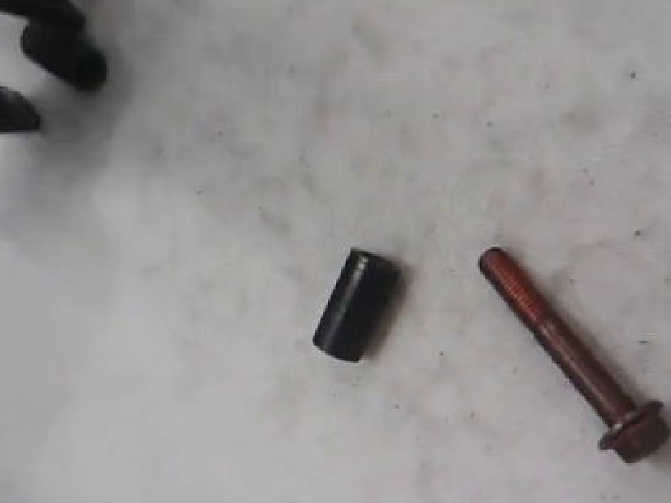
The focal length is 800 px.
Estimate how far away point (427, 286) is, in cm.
26.4
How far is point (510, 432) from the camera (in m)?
0.251
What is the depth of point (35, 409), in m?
0.362
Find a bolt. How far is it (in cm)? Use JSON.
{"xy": [572, 355], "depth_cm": 23.0}
